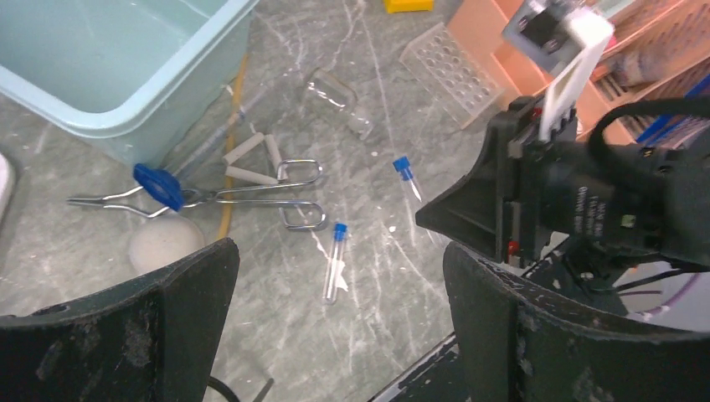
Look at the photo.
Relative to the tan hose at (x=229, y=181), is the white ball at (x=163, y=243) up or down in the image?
Down
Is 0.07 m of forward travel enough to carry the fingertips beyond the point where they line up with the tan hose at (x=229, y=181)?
No
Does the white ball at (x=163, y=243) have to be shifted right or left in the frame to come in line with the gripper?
Right
